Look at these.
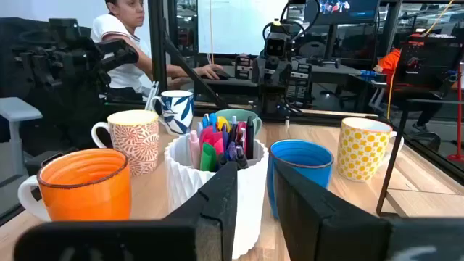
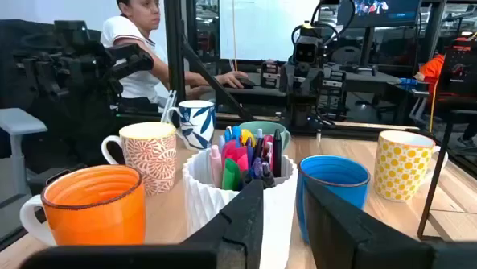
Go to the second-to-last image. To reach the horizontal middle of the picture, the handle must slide right.
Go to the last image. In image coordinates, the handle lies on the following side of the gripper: left.
